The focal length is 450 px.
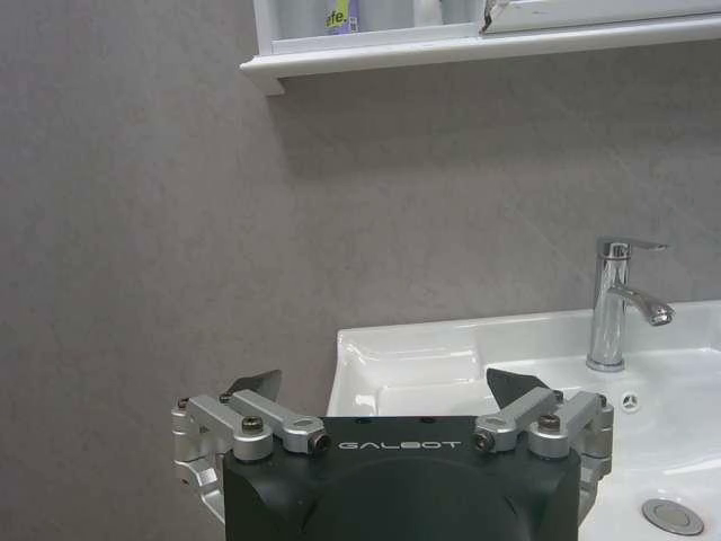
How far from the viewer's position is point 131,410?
0.746 metres

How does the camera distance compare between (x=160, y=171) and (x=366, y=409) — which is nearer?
(x=366, y=409)

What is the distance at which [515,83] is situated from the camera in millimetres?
638

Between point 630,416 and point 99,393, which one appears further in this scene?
point 99,393

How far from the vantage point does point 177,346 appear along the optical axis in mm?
723

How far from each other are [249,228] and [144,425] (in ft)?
1.269

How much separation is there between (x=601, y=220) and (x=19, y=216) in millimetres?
899

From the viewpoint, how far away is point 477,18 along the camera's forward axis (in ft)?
1.817

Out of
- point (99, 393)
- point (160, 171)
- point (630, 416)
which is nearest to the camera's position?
point (630, 416)

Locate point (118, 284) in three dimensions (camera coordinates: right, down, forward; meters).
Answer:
(-0.386, 0.012, 0.705)

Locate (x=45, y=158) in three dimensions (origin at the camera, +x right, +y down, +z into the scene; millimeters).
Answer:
(-480, -181, 672)

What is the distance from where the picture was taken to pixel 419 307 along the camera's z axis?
0.703 metres

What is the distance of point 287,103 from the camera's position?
2.124 ft

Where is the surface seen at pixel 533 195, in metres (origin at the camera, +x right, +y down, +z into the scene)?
(0.259, -0.123, 0.668)

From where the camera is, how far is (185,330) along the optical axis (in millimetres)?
718

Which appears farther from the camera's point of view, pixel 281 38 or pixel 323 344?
pixel 323 344

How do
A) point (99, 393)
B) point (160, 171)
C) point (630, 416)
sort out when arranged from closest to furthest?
1. point (630, 416)
2. point (160, 171)
3. point (99, 393)

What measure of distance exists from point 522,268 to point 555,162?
165 mm

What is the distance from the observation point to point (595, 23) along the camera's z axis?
52.3 centimetres

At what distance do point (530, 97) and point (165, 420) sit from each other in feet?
2.534

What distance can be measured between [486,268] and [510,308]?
0.076m

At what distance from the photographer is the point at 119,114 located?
25.86 inches

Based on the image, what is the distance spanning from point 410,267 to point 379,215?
0.308 ft
